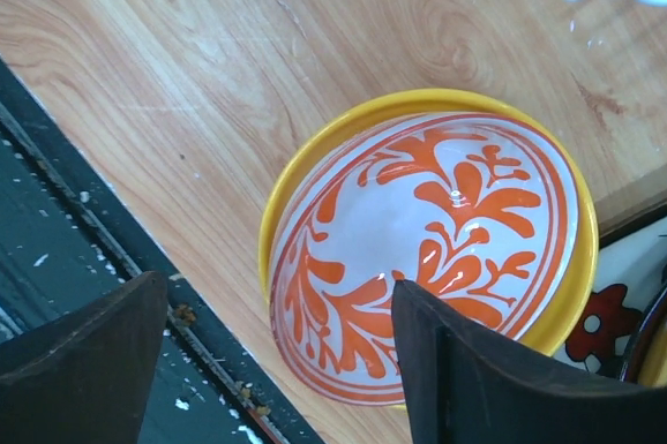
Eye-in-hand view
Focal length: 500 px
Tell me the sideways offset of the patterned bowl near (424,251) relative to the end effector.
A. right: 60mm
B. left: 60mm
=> A
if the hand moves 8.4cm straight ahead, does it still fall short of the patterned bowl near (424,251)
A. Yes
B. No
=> B
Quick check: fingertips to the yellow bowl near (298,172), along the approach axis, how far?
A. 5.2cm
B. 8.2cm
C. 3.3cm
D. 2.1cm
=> A
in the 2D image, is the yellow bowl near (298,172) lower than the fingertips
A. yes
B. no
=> B
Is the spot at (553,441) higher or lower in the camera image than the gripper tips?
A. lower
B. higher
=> A
